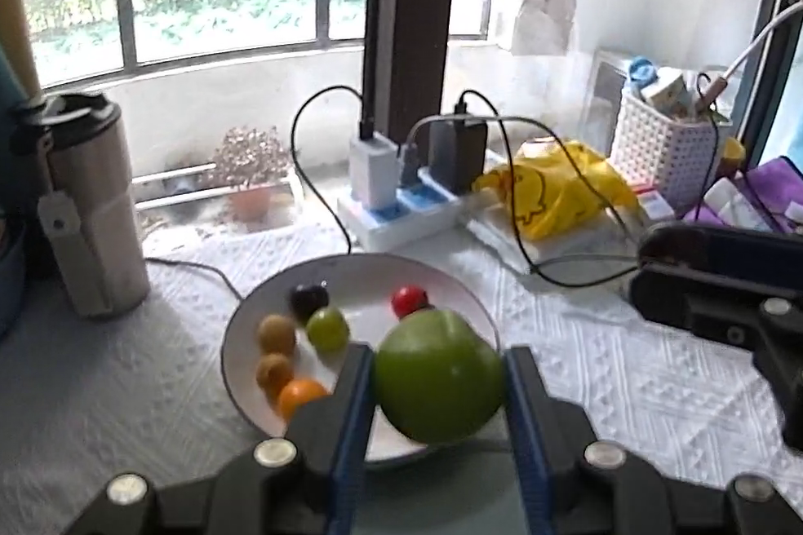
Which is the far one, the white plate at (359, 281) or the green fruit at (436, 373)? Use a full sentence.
Of the two, the white plate at (359, 281) and the green fruit at (436, 373), the farther is the white plate.

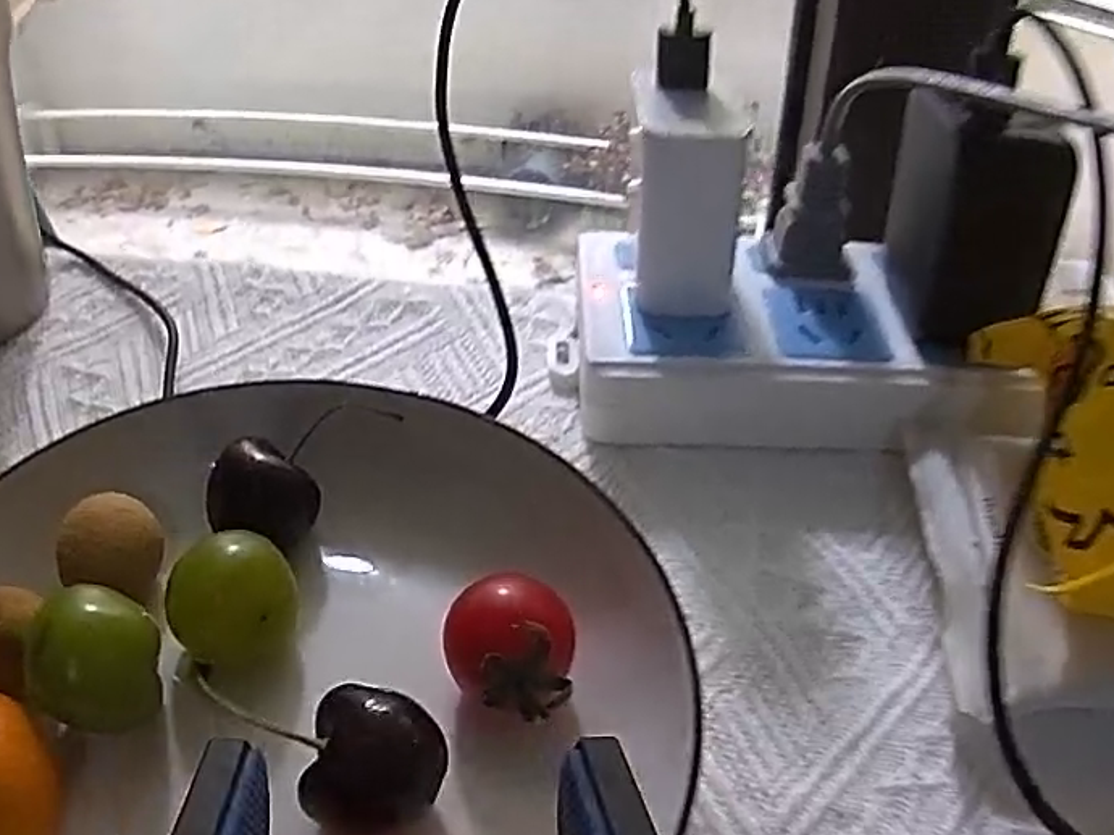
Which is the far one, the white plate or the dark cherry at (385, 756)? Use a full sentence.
Of the two, the white plate and the dark cherry at (385, 756), the farther is the white plate.

